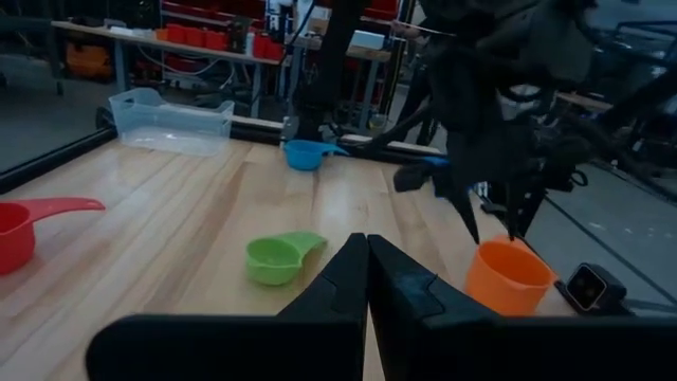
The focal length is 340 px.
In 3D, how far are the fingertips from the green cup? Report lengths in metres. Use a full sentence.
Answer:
The gap between the jaw tips and the green cup is about 0.290 m.
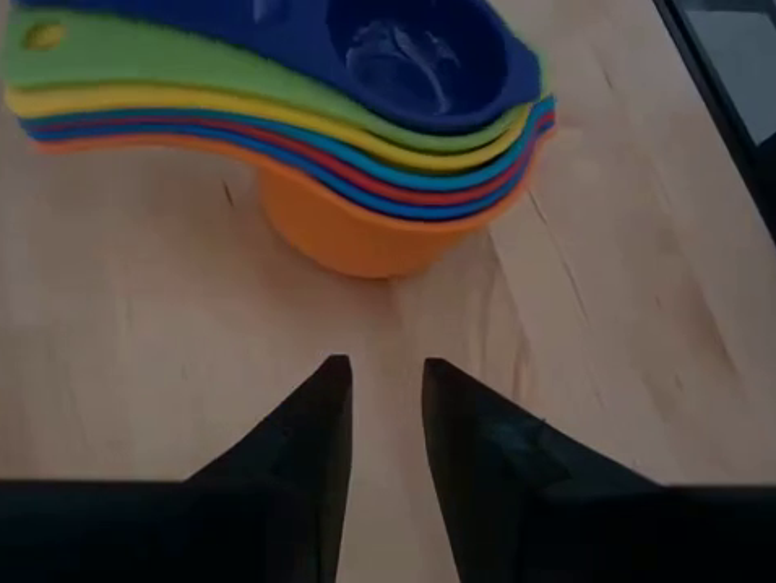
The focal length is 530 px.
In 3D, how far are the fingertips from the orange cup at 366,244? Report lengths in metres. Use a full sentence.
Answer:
The gap between the jaw tips and the orange cup at 366,244 is about 0.057 m.
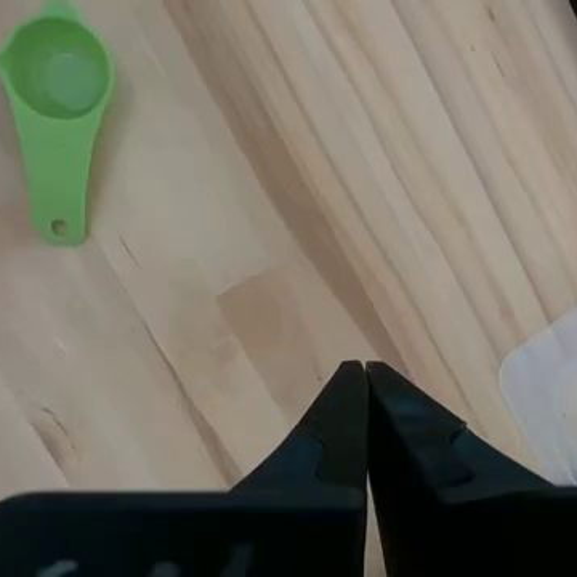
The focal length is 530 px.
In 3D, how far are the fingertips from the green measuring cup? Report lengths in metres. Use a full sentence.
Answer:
The gap between the jaw tips and the green measuring cup is about 0.302 m.
